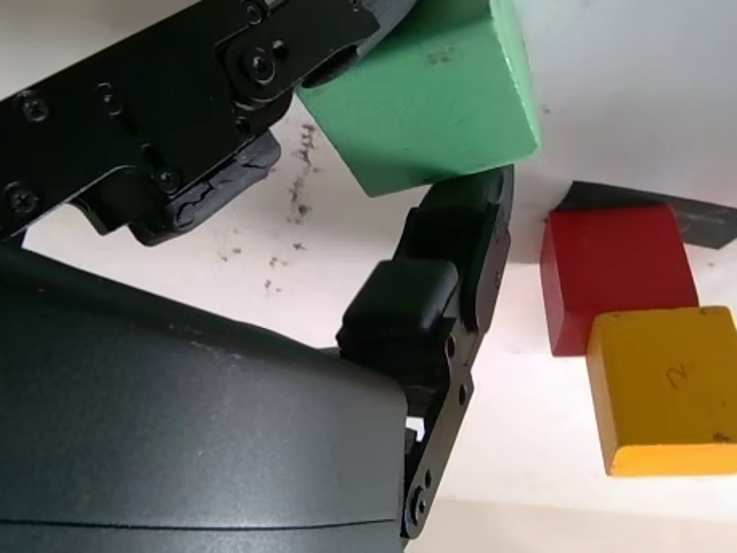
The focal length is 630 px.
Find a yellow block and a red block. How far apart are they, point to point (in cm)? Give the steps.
Yellow block: at (678, 409), depth ≈ 20.4 cm
Red block: at (606, 258), depth ≈ 24.4 cm
Difference in the image plane ≈ 4.8 cm
Depth difference = 24.4 − 20.4 = 4.0 cm
Total distance = √(difference in the image plane² + depth difference²) = √(4.8² + 4.0²) = 6.2 cm
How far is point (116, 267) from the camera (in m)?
0.313
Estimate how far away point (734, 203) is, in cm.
25.4
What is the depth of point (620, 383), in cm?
21.3
